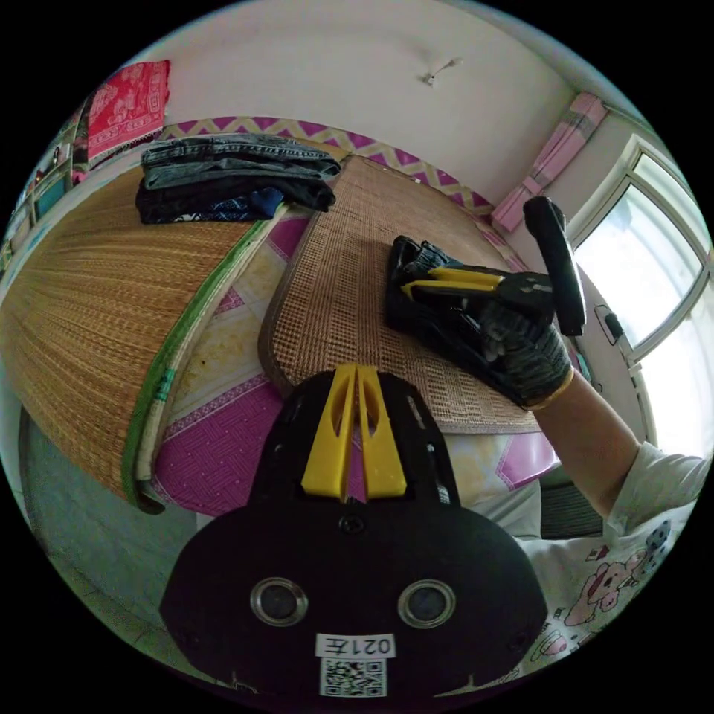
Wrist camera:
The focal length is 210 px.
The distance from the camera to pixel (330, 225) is 34.0 centimeters.
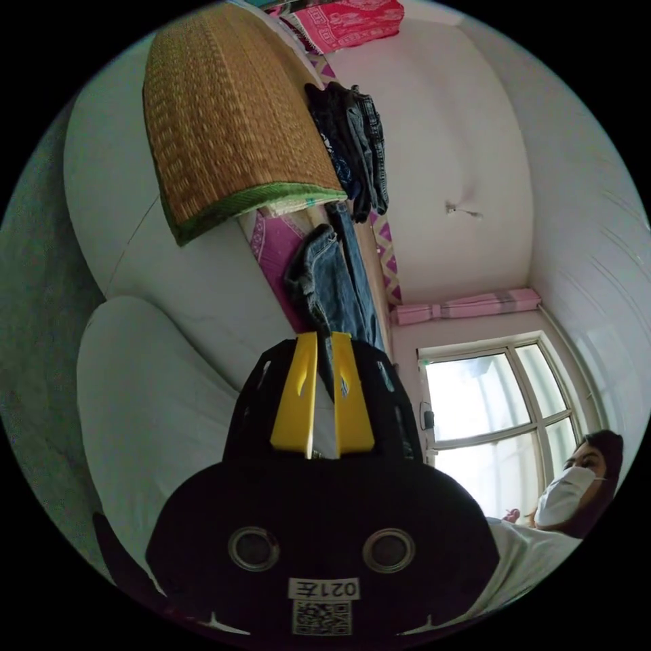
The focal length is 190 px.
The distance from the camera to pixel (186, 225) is 9.4 centimeters.
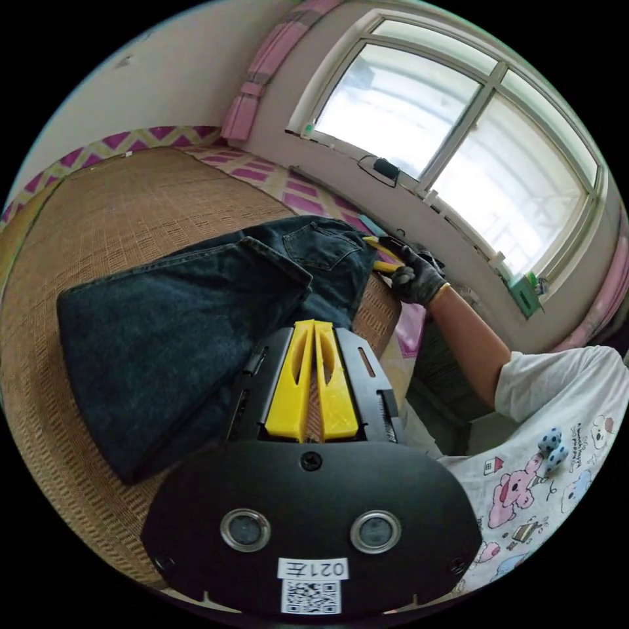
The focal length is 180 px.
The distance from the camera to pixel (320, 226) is 41.2 centimeters.
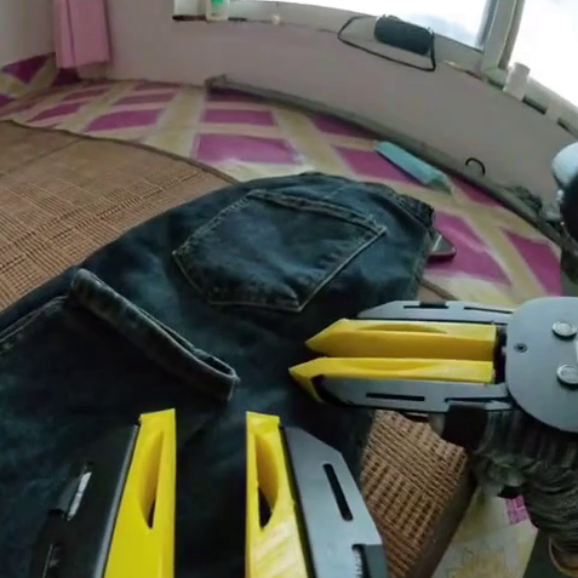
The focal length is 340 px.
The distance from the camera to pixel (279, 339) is 21.3 centimeters.
